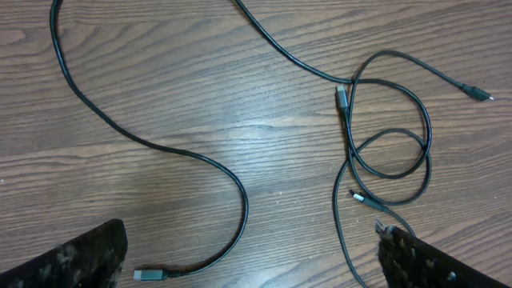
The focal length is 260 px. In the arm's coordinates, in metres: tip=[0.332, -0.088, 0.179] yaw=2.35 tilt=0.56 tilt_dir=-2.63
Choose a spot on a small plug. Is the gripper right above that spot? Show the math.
Small plug: pixel (474, 91)
Going straight down, the gripper lands at: (226, 190)
Offset right in the picture: about 0.315 m
Offset up in the picture: about 0.125 m
Picture right, in the arm's axes = (cos(yaw), sin(yaw)) = (cos(2.35), sin(2.35)) = (-0.703, 0.711)
Picture up, in the arm's axes = (-sin(yaw), cos(yaw)) = (-0.711, -0.703)
Move = offset right * picture right + offset up * picture up = 0.315 * (-0.703, 0.711) + 0.125 * (-0.711, -0.703) = (-0.310, 0.136) m
Target = tip + move = (0.332, -0.088) + (-0.310, 0.136) = (0.022, 0.048) m
Length of the move = sqrt((-0.310)^2 + 0.136^2) = 0.339 m
Lined up (within 0.02 m)? 0.339 >= 0.02, so no
